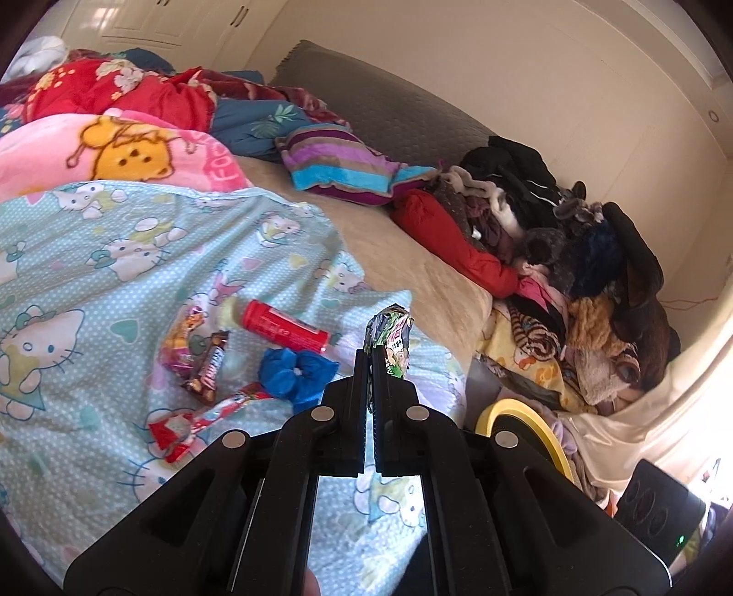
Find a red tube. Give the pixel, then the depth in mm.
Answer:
[284,326], 278 mm

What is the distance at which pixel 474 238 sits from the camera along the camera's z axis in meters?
0.971

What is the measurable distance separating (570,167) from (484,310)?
126.9 cm

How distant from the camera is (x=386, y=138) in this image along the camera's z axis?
1.429 m

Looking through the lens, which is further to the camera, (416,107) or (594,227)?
(416,107)

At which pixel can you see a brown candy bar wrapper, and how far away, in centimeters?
(209, 367), 20.2 centimeters

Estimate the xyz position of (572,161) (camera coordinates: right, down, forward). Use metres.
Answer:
(1.237, -0.780, 1.216)

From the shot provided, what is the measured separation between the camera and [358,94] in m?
1.433

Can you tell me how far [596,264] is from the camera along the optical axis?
733 millimetres

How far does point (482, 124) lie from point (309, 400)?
1.740 meters

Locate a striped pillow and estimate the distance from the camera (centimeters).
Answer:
(348, 165), 70.6 centimeters

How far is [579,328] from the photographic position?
2.420 feet

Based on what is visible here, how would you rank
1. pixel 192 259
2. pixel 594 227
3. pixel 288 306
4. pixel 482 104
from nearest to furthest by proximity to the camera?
pixel 192 259
pixel 288 306
pixel 594 227
pixel 482 104

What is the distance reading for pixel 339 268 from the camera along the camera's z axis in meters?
0.452

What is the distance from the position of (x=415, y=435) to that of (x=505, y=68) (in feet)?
6.694

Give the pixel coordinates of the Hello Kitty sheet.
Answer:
(92, 257)

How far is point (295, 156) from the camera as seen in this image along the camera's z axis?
24.99 inches

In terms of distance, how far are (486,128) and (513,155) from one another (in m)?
0.531

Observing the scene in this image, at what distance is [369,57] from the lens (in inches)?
59.79

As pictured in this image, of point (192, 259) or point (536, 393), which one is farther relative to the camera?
point (536, 393)

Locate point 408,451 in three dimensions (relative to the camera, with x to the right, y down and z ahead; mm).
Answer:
(12, 44, 68)
